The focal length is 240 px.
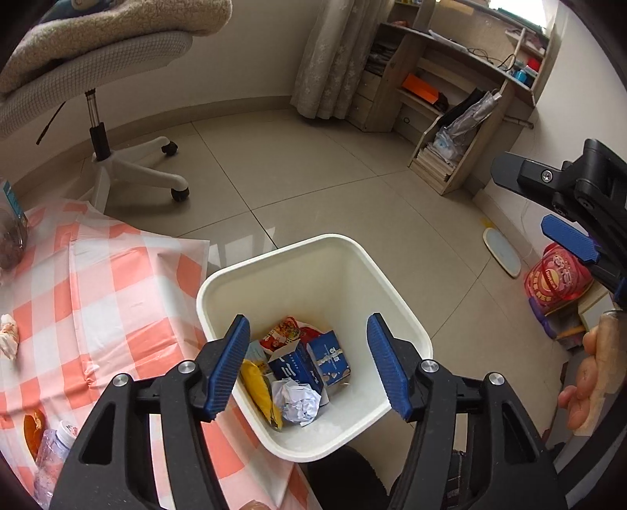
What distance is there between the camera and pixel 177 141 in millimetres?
858

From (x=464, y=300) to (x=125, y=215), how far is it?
1.117 metres

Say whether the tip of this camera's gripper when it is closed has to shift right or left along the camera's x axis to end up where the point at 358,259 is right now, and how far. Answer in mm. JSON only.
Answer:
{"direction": "right", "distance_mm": 69}

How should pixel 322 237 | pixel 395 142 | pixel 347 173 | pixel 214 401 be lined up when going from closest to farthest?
pixel 214 401 < pixel 322 237 < pixel 347 173 < pixel 395 142

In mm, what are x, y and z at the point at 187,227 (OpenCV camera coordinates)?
(-338, -89, 611)

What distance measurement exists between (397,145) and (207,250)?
1.332 meters

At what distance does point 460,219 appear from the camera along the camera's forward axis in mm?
960

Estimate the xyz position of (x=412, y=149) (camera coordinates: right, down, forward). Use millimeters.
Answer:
(655, -699, 1317)

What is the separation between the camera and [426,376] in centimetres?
6.7

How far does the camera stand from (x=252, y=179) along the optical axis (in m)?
0.787

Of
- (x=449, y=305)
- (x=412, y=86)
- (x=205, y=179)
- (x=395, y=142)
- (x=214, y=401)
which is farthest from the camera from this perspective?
(x=395, y=142)

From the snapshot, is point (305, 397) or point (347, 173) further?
point (347, 173)

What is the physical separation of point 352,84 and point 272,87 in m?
0.443

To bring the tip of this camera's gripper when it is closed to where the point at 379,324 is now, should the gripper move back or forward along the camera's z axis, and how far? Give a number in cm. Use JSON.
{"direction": "back", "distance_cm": 2.6}

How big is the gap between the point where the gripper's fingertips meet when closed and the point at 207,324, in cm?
13.8

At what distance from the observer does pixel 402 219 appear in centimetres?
83.9

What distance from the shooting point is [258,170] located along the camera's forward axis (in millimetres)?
826

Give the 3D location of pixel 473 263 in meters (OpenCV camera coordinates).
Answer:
(0.656, 0.013, 0.798)

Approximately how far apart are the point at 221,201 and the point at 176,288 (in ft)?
1.600

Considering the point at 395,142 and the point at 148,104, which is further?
the point at 395,142

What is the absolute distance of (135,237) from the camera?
278mm

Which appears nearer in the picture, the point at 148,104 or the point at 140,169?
the point at 140,169

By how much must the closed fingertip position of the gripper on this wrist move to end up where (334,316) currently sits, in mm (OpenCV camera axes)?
(46, 65, 292)

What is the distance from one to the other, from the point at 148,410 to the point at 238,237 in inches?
23.64

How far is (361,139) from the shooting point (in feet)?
3.907

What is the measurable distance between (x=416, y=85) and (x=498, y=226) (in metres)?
0.927

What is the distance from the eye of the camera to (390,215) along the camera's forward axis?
83.4 centimetres
